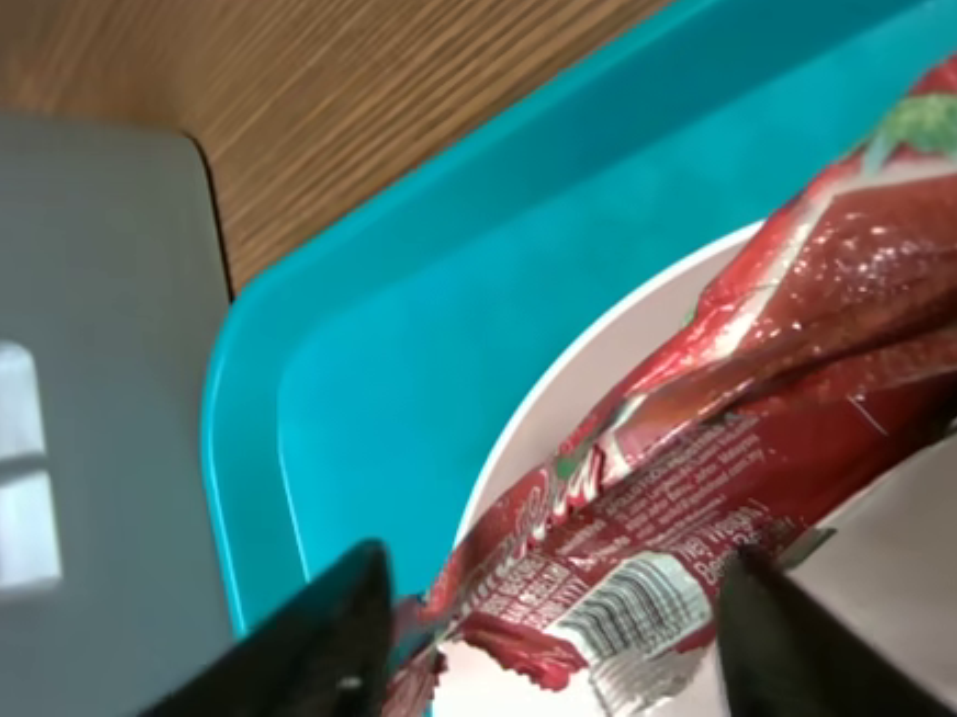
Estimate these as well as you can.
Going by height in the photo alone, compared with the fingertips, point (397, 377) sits higher.
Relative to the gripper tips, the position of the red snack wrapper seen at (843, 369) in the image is higher.
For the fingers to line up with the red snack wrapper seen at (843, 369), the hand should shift 0.031 meters to the right.
